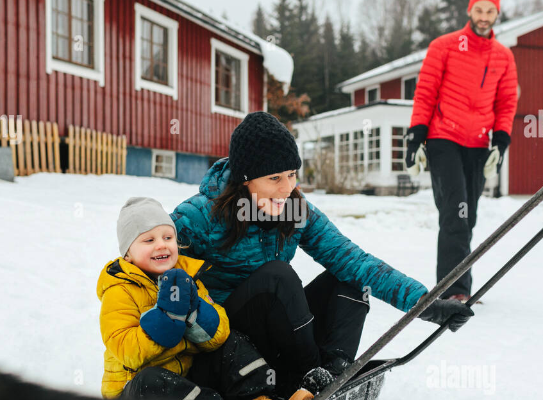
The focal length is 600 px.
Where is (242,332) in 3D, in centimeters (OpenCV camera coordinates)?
(-10, 46, 207)

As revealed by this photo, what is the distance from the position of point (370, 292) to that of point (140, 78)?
9.90 metres

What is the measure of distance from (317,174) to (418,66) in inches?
386

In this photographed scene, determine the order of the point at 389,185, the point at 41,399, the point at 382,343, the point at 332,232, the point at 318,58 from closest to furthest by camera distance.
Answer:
the point at 41,399, the point at 382,343, the point at 332,232, the point at 389,185, the point at 318,58

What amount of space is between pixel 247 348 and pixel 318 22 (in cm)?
4557

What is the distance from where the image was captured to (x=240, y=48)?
14782 mm

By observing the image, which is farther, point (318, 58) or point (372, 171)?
point (318, 58)

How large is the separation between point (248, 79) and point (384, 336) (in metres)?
13.8

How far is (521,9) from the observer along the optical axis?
140 ft

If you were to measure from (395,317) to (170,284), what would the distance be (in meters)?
2.32

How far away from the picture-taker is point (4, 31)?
865cm

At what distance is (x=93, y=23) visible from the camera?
415 inches

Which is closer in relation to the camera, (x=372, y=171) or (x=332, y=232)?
(x=332, y=232)

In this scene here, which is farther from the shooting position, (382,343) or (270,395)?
(270,395)

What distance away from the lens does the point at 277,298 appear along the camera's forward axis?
205 centimetres

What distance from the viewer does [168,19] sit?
1226cm

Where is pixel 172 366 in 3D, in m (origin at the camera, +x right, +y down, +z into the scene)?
(-0.32, 0.54, 1.91)

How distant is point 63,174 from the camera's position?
895cm

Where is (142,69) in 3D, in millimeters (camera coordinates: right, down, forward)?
(-2443, -2455, 11539)

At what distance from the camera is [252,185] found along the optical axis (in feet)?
7.15

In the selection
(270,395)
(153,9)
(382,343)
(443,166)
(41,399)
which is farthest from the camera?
(153,9)

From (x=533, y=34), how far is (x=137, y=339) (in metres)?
19.7

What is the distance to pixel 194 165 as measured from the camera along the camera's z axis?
44.1ft
